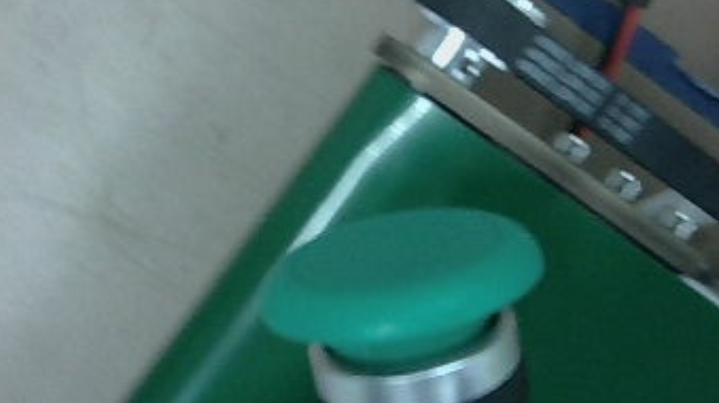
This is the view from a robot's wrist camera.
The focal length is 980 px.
I'm about to grab the green button near (x=399, y=287). How wide is it?
(A) 6.2 centimeters
(B) 4.0 centimeters
(B) 4.0 centimeters
